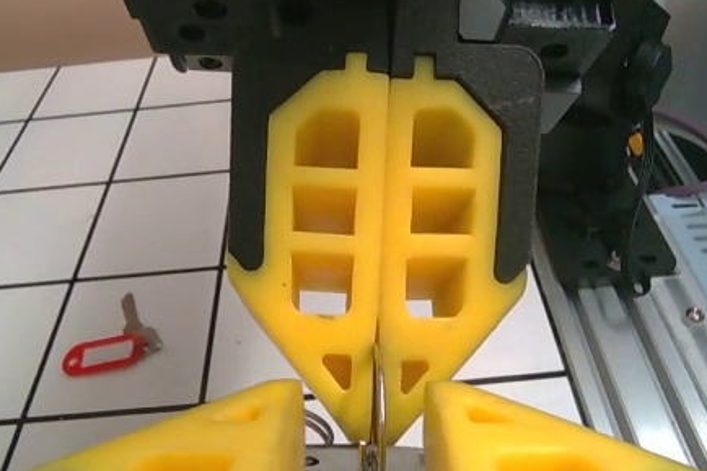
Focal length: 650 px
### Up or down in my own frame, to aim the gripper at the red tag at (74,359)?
down

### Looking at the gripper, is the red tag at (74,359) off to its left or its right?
left

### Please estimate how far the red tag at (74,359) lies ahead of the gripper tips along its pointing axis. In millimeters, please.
220 mm

